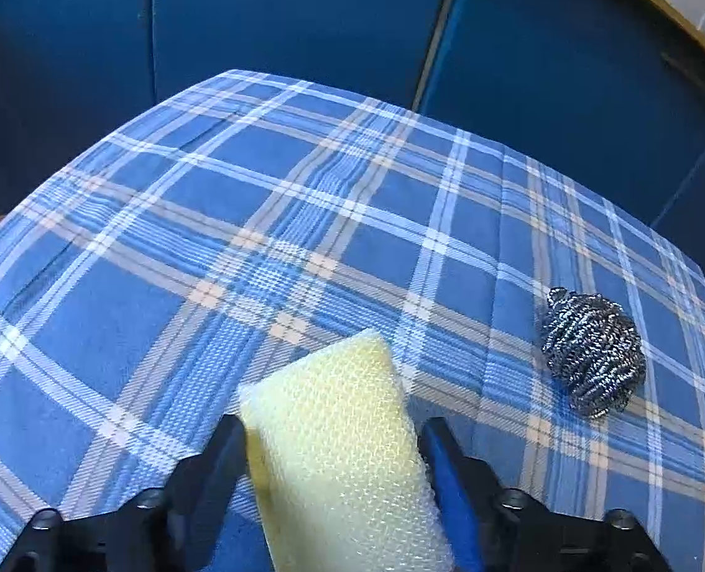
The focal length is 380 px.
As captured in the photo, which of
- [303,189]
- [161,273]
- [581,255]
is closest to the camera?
[161,273]

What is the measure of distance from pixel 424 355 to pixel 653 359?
0.168m

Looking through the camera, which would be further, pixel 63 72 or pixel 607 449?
pixel 63 72

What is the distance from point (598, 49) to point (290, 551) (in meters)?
0.581

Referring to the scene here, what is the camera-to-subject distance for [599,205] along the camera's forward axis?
30.0 centimetres

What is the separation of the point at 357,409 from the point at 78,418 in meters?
0.103

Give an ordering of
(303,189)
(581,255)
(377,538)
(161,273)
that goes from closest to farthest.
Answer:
(377,538), (161,273), (303,189), (581,255)

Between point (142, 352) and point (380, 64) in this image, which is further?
point (380, 64)

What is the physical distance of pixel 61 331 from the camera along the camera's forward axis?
0.128 metres

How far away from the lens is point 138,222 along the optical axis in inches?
6.92

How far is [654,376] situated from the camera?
0.180 m

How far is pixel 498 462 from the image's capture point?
0.131 m

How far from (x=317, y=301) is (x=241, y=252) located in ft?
0.147

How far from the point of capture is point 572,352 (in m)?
0.144

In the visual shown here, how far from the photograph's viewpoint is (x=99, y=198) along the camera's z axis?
0.603ft

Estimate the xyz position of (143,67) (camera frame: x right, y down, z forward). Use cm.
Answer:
(-29.7, -33.0, 43.4)

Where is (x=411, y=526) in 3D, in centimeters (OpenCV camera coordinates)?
(1.7, 6.5, 9.0)

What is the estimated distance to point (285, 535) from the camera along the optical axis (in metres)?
0.094

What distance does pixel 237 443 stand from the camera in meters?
0.099

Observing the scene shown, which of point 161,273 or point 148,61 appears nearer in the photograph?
point 161,273

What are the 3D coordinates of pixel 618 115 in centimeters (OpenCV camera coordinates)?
(38.0, -25.4, 41.3)

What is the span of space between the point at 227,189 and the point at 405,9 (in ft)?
1.180

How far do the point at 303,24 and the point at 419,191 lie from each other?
33.2 centimetres
